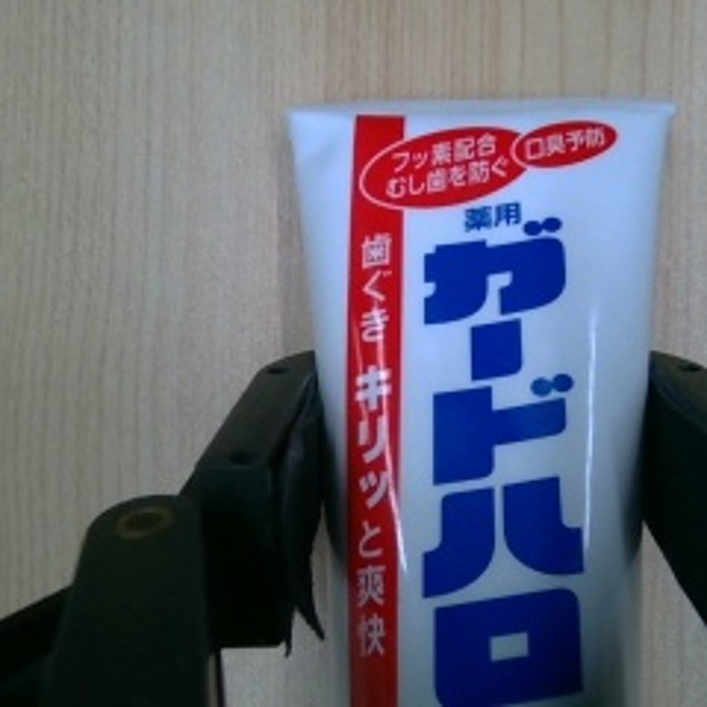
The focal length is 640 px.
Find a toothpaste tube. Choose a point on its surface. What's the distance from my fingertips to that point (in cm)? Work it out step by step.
Where the fingertips would meet: at (476, 402), depth ≈ 11.2 cm
Toothpaste tube: at (481, 198), depth ≈ 9.1 cm
Forward = object depth - fingertip depth = 9.1 - 11.2 = -2.1 cm
Right of the fingertips ≈ -0.1 cm
Down from the fingertips ≈ -3.0 cm
Straight-line distance = sqrt(forward^2 + right^2 + down^2) = sqrt((-2.1)^2 + (-0.1)^2 + (-3.0)^2) = 3.7 cm
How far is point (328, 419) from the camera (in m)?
0.081
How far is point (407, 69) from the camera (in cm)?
11.4
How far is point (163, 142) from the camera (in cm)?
11.3
